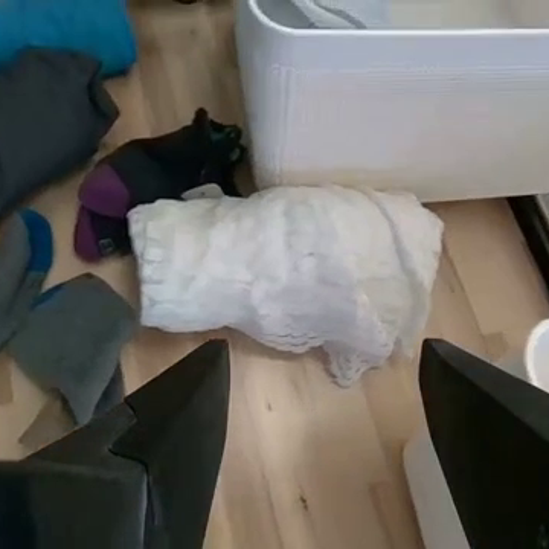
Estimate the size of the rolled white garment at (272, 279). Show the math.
Physical size ≈ 22.0 cm
Opposite edges: (137, 266), (430, 295)
Size in the image = √((430 - 137)² + (295 - 266)²) = 294 px
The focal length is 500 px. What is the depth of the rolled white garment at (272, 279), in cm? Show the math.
Depth = focal length × physical size / size in the image = 500 × 22.0 / 294 = 37.4 cm
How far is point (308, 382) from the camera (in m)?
0.40
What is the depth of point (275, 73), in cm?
27.8
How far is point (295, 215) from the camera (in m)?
0.35
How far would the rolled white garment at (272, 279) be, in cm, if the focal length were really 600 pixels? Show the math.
Depth = focal length × physical size / size in the image = 600 × 22.0 / 294 = 44.9 cm
